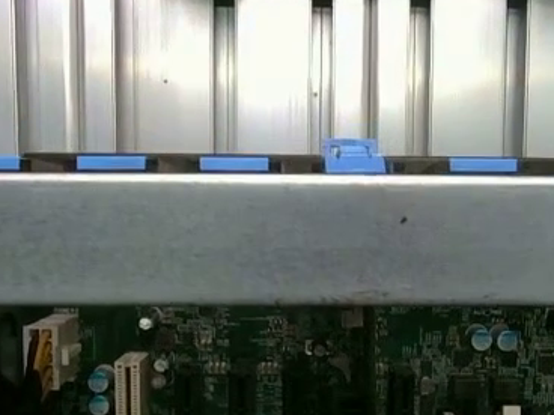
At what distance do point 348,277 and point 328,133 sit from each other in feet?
0.572

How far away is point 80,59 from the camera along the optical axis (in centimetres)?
25.1

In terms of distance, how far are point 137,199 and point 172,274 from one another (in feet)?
0.034

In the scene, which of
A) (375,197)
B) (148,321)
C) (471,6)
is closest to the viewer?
(375,197)

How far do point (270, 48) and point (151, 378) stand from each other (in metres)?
0.139

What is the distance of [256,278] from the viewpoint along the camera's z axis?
0.250ft

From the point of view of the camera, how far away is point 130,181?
77 mm

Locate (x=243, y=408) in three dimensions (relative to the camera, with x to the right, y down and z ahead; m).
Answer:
(-0.013, 0.078, 0.226)

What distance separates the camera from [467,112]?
0.791ft

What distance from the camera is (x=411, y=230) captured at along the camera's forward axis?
0.246 feet

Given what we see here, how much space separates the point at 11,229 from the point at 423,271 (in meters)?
0.053

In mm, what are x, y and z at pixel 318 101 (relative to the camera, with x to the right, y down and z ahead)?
(17, -43, 246)

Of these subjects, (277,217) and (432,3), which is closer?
(277,217)

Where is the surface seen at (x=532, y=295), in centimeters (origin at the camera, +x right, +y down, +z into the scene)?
(3.3, 1.1, 7.4)

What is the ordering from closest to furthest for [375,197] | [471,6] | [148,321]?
[375,197] → [148,321] → [471,6]

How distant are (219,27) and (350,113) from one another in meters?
0.064

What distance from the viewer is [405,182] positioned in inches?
2.97

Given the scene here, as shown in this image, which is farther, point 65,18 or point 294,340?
point 65,18

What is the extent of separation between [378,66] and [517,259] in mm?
181

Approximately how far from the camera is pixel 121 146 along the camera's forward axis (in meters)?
0.251

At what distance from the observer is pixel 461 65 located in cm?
24.2

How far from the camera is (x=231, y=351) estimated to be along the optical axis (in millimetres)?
227

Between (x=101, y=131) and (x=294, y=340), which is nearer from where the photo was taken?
(x=294, y=340)
